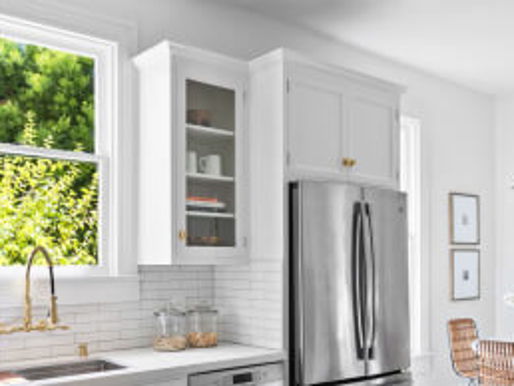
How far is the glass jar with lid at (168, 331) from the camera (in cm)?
353.5
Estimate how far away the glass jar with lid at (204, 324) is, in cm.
362.7
